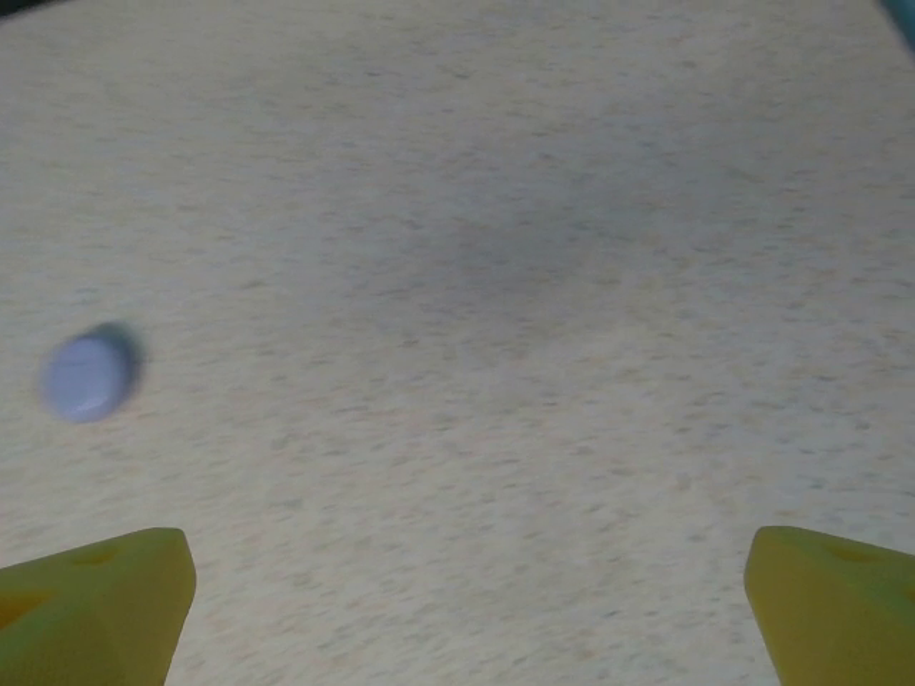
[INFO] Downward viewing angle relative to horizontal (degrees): 70
